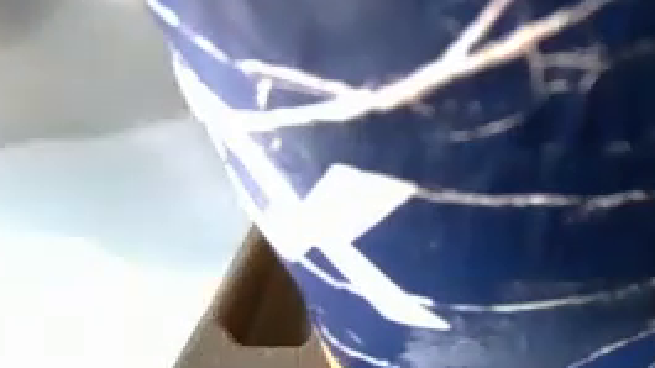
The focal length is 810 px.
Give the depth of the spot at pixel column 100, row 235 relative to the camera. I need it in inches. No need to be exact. 9
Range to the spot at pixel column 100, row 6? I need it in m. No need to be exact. 0.26
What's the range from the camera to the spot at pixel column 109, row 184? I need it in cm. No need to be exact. 23
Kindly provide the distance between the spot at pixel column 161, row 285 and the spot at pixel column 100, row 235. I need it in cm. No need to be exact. 2
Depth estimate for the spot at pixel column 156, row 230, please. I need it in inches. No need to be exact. 9
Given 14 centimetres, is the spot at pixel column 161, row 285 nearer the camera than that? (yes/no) no
